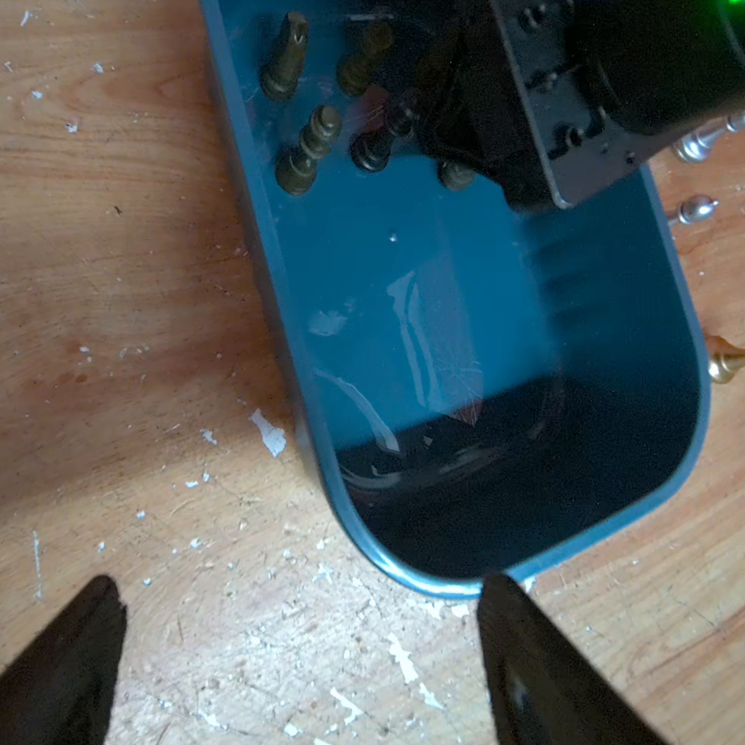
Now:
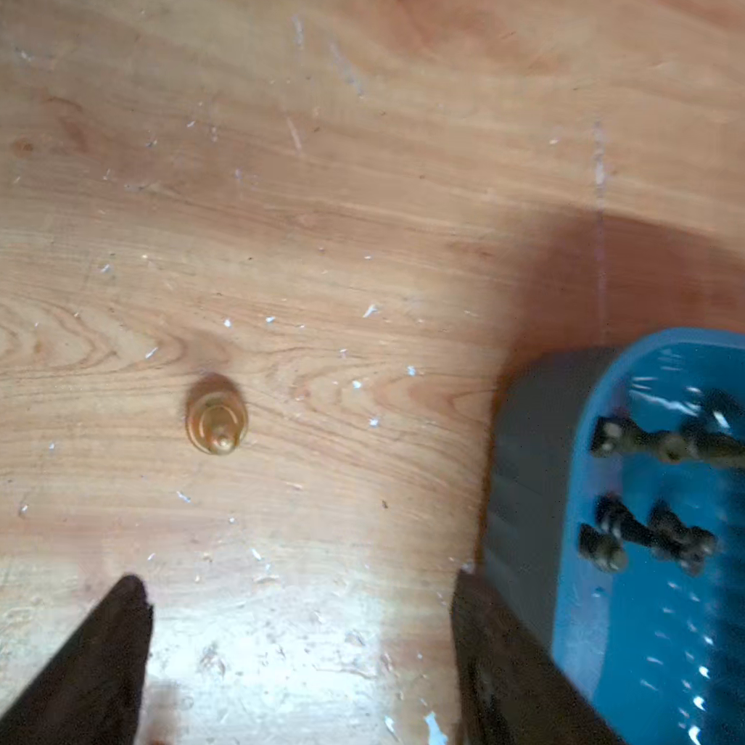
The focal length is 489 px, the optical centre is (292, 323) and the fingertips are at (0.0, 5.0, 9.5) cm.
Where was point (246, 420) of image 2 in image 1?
out of view
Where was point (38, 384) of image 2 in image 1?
out of view
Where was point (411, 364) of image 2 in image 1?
[97, 61]
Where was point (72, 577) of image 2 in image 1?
out of view
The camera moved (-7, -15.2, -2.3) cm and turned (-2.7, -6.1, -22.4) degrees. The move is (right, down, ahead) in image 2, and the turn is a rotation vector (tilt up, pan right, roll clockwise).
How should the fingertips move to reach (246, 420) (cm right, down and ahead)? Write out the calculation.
In image 1: out of view, so can't triangulate
Depth ≈ 20.5 cm
Right of the camera ≈ -2.0 cm
Down from the camera ≈ 3.8 cm
Offset = (right, down, depth) − fingertips = (-2.0, 3.8, 20.5) − (0.0, 5.0, 9.5) = (-2.0, -1.2, 11.0) cm
If I closed now, would that point be between the fingertips? no
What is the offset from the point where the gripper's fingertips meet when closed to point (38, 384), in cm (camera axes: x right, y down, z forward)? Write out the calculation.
In image 1: out of view, so can't triangulate
Depth ≈ 19.5 cm
Right of the camera ≈ -10.2 cm
Down from the camera ≈ 2.3 cm
Offset = (right, down, depth) − fingertips = (-10.2, 2.3, 19.5) − (0.0, 5.0, 9.5) = (-10.2, -2.7, 10.0) cm
If I closed now, would that point be between the fingertips? no
